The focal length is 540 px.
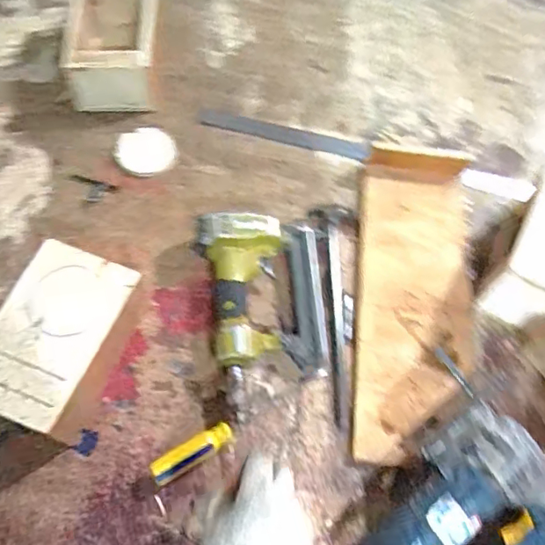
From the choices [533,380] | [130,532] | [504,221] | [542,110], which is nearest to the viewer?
[130,532]

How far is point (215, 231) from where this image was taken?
0.67 m

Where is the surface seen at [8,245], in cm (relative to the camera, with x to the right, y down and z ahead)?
(-35.1, -3.6, 72.8)

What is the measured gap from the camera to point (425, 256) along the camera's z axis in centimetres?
70.9

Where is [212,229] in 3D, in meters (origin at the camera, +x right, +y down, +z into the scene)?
(-0.074, -0.053, 0.674)

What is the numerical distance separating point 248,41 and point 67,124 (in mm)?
313

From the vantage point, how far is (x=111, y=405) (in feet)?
2.09

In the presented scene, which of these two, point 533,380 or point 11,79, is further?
point 11,79

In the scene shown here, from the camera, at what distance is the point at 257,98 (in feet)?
2.73

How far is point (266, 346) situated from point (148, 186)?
0.30 m

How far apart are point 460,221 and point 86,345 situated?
0.49 metres

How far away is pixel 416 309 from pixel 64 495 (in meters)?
0.46

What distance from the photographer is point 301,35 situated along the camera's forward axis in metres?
0.88

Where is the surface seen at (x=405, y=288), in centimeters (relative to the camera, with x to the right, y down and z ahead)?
(17.0, 2.1, 69.5)

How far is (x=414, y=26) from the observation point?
851 millimetres

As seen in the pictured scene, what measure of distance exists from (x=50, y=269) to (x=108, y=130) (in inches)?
11.23

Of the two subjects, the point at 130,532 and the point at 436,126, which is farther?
the point at 436,126

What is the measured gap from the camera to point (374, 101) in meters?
0.83

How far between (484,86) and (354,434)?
558 millimetres

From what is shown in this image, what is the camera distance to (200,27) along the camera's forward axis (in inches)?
34.38

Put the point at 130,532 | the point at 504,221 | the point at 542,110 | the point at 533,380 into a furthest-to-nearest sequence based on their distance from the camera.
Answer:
the point at 542,110, the point at 504,221, the point at 533,380, the point at 130,532

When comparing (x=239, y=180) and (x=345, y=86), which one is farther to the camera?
(x=345, y=86)

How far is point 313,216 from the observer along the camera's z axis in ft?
2.42
